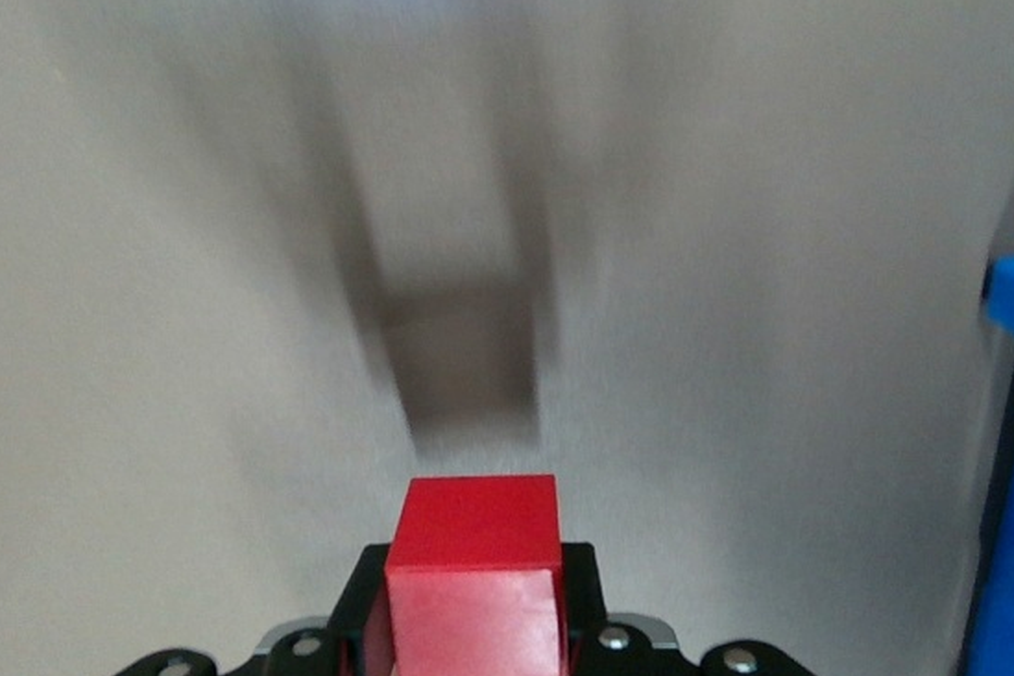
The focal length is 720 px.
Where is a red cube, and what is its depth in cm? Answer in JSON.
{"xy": [479, 591], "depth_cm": 13.9}
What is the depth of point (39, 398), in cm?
18.2
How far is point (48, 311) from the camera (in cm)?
17.2
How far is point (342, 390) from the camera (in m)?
0.190
